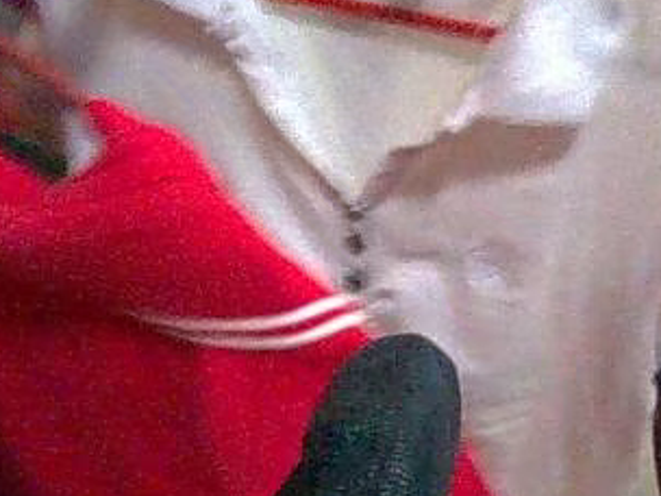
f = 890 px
Pixel x=279, y=209 has a depth from the camera of 422 millimeters.
In this photo, of pixel x=211, y=246 and pixel x=362, y=181, the one closer to the camera is pixel x=211, y=246.
For pixel x=592, y=366 versus pixel x=46, y=314, closer to the camera is pixel x=46, y=314.
